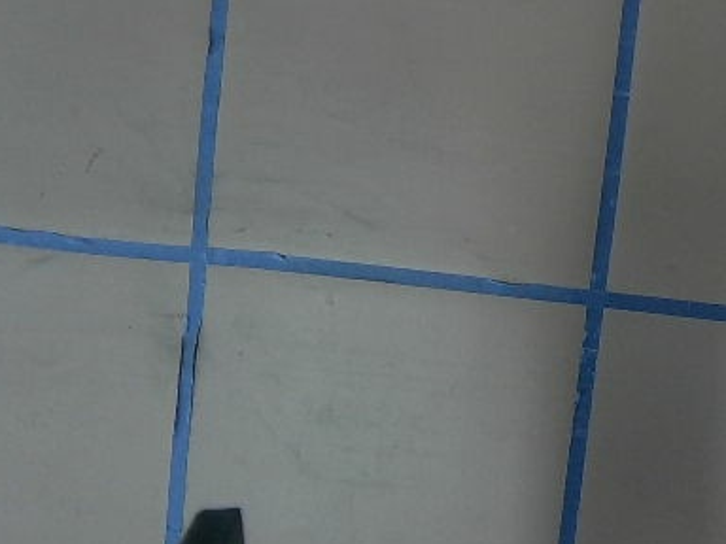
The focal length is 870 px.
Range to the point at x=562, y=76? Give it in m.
That's 0.498 metres.
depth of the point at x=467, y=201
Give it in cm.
51.6 centimetres, roughly.
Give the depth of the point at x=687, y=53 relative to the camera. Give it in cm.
Estimated at 48.6 centimetres.
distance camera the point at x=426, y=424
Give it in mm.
Estimated at 537 millimetres.
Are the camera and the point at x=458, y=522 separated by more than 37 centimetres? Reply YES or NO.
YES.
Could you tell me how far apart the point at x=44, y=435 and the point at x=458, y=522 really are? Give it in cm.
~26.3 centimetres
